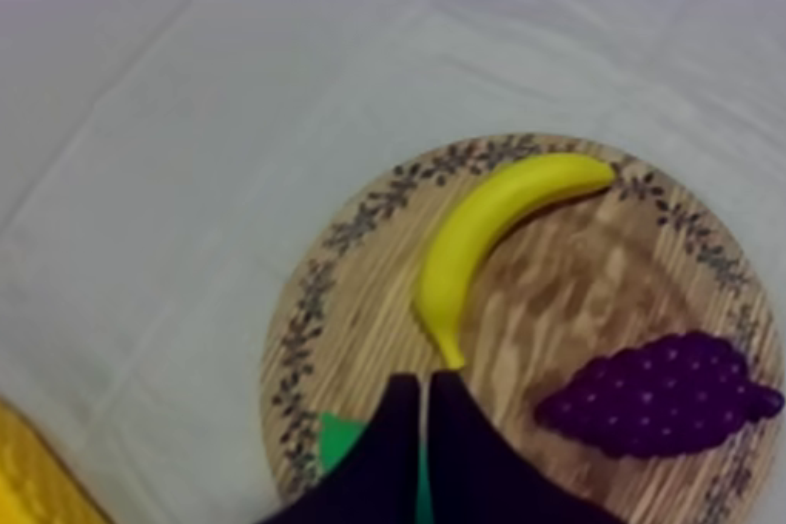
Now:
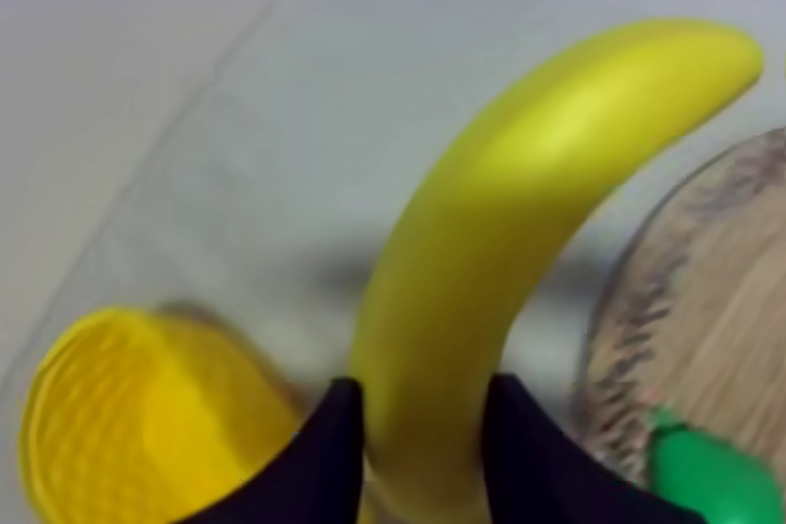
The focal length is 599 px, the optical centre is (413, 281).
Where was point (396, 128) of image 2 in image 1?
[122, 240]
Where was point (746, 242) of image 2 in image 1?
[379, 261]
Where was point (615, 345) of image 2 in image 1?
[281, 365]
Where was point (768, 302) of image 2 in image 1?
[410, 306]
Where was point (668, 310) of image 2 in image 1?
[320, 329]
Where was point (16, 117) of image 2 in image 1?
out of view
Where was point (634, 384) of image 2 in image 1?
[300, 397]
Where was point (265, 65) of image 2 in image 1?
[39, 209]
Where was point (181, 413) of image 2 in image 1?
out of view
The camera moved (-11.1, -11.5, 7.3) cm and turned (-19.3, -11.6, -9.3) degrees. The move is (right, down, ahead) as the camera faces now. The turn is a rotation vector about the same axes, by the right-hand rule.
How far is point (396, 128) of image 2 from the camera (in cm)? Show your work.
Match in image 1: (122, 240)
Lens distortion: too large to triangulate
Depth by eye ~ 34.7 cm
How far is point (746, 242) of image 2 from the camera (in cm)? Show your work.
Match in image 1: (379, 261)
Lens distortion: too large to triangulate
Depth by eye ~ 28.1 cm
